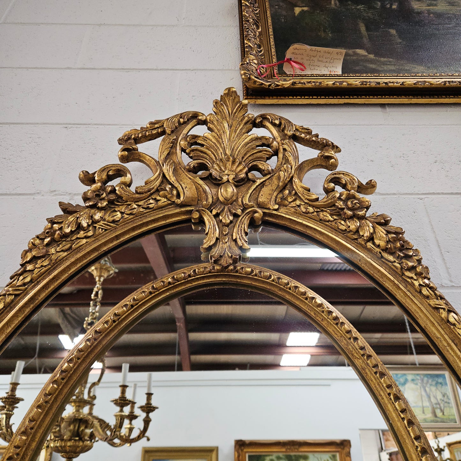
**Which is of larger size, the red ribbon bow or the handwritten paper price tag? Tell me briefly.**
The handwritten paper price tag comes out bigger.

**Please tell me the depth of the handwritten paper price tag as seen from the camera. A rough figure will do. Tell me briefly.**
Maybe 178 centimetres.

